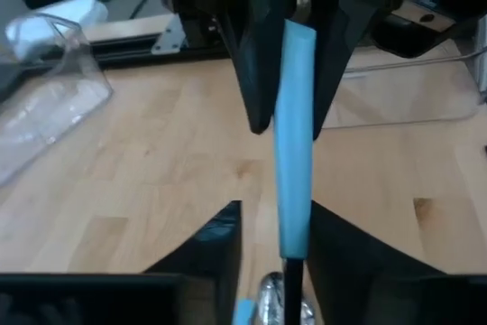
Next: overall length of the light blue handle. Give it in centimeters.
8
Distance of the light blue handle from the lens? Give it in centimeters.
10
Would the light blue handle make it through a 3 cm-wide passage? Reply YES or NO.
YES
